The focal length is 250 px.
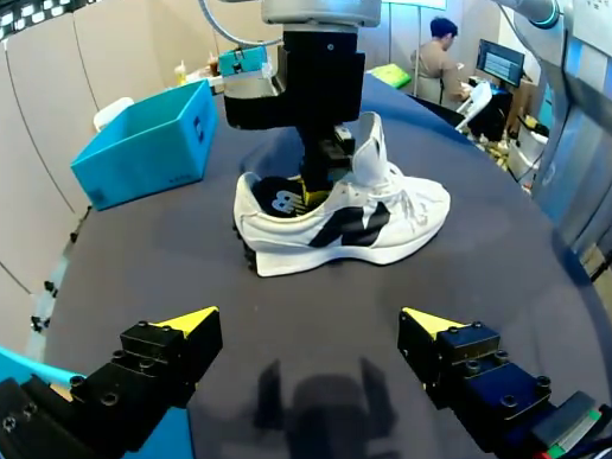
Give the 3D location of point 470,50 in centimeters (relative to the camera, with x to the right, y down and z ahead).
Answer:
(168.6, -181.8, 165.7)

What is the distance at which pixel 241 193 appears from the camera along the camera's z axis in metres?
0.251

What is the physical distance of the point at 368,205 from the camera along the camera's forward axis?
268mm

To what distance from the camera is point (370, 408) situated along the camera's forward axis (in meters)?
0.195

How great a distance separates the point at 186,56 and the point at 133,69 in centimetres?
58.3

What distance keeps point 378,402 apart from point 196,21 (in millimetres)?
2762

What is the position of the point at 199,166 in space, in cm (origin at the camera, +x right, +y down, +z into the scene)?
(-21.7, -12.5, 46.7)

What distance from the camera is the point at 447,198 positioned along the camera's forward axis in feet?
1.006

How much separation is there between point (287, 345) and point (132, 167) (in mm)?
438

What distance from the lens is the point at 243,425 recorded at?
0.190 metres

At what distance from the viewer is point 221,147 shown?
22.05 inches

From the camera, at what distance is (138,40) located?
1.509 metres

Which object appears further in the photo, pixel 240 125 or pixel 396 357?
pixel 396 357

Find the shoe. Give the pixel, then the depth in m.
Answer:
(339, 218), 0.264 m

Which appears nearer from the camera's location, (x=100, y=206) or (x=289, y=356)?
(x=289, y=356)

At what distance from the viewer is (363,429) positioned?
0.591 ft

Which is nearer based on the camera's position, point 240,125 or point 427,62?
point 240,125

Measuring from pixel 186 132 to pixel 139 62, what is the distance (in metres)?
2.423
